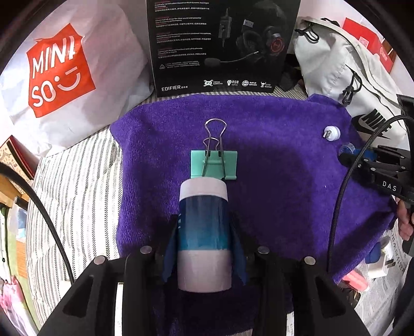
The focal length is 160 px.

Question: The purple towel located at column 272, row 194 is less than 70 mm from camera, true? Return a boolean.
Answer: False

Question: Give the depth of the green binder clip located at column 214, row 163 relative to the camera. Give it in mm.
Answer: ~137 mm.

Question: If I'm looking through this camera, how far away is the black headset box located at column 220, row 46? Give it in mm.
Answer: ~158 mm.

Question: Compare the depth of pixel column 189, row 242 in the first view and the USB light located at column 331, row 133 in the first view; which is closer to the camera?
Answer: Pixel column 189, row 242 in the first view.

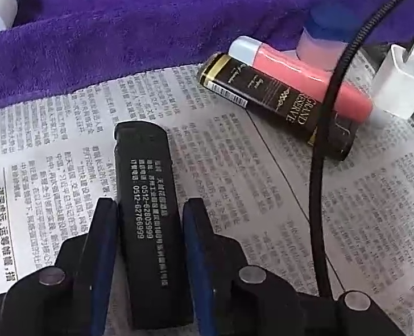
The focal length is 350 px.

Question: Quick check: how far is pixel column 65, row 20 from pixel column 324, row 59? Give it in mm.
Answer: ~132 mm.

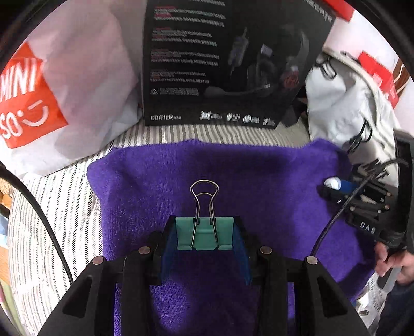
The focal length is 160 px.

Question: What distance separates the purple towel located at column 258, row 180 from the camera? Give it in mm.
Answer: ~170 mm.

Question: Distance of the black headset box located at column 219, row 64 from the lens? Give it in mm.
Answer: ~135 mm.

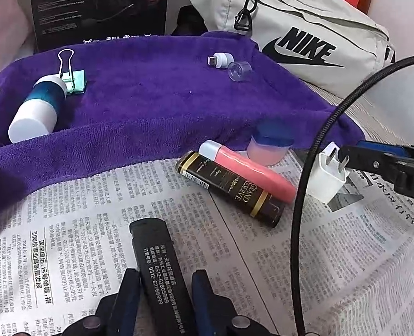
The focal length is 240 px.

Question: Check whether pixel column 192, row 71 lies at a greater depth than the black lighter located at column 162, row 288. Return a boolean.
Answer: True

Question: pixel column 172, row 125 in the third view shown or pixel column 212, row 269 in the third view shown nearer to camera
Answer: Pixel column 212, row 269 in the third view shown.

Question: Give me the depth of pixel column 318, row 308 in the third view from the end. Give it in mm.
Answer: ~77 mm.

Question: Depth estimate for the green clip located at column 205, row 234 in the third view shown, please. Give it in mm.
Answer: ~107 mm.

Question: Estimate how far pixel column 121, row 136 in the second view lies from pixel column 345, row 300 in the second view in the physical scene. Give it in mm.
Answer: ~96 mm.

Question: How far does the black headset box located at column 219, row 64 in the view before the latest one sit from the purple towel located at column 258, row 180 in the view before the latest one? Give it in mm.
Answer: ~135 mm.

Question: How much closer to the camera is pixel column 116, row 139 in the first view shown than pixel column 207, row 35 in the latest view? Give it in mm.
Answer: 200 mm.

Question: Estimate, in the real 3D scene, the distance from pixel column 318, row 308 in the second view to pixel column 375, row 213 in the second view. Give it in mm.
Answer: ~81 mm.

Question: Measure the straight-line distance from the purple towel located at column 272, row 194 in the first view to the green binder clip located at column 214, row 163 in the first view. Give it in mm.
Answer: ~61 mm.

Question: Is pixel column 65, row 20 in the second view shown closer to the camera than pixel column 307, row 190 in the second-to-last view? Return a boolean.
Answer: True

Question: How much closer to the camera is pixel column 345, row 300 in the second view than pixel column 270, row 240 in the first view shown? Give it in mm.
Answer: 43 mm.

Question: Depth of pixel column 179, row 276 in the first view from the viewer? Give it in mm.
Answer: ~82 mm.

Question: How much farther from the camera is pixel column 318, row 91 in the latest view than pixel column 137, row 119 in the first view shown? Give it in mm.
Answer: 239 mm.

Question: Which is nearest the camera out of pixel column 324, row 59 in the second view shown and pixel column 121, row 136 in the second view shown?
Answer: Pixel column 121, row 136 in the second view shown.

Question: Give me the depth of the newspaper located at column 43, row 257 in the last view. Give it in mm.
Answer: ~108 mm.

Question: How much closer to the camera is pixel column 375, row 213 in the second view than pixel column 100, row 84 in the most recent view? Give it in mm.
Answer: 98 mm.

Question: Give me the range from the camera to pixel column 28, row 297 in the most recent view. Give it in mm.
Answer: ~89 mm.

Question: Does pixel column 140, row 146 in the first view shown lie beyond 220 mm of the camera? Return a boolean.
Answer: False

